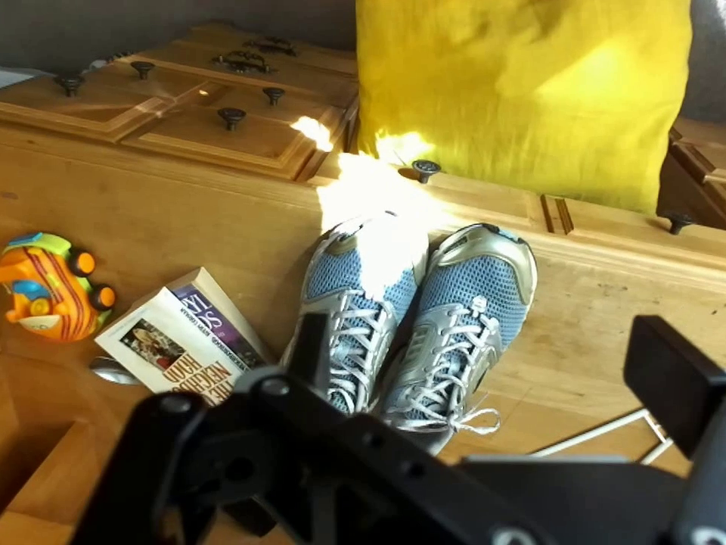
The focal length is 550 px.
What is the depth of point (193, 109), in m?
0.657
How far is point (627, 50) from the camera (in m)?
0.629
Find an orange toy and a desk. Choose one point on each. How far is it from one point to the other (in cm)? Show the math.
Orange toy: at (53, 291), depth ≈ 55.9 cm
Desk: at (587, 332), depth ≈ 55.0 cm
Offset across the image ≈ 53.6 cm
Depth offset = 55.9 − 55.0 = 0.9 cm
Total distance = √(offset across the image² + depth offset²) = √(53.6² + 0.9²) = 53.6 cm
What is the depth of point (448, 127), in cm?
69.5
